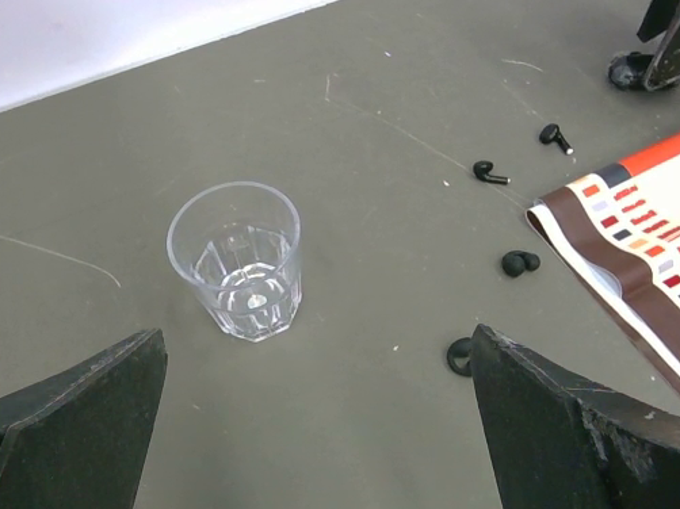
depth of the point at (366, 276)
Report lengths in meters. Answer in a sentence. Along the camera's viewing axis, the point at (366, 276) is 0.408 m out.
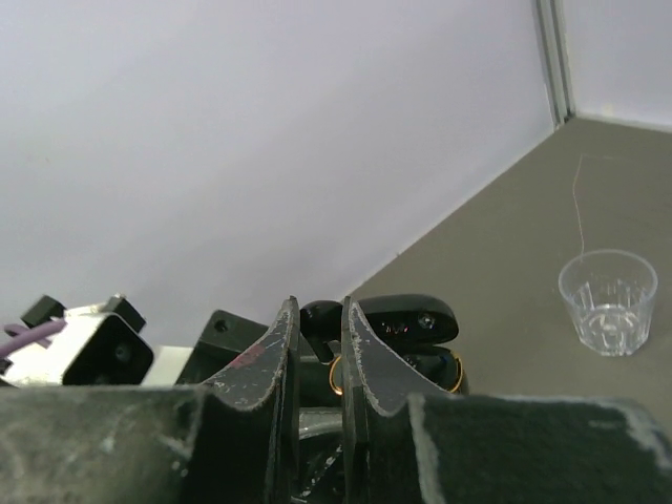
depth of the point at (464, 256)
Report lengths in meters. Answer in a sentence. Along the camera's viewing axis, the point at (464, 256) is 0.643 m out.
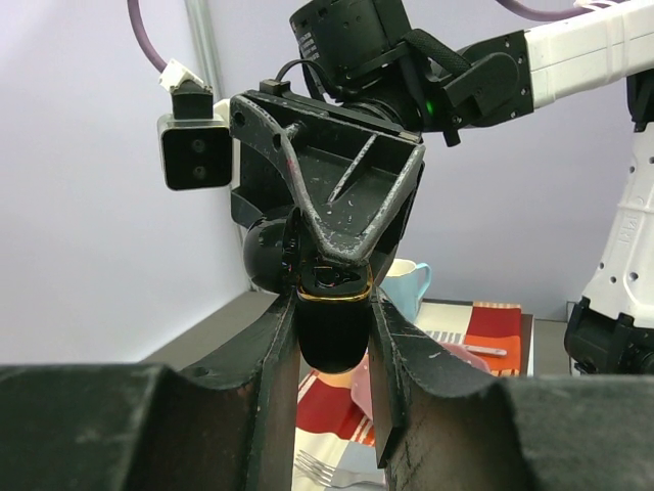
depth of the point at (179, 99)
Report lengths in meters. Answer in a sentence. Along the camera's viewing axis, the point at (179, 99) is 0.231 m out.
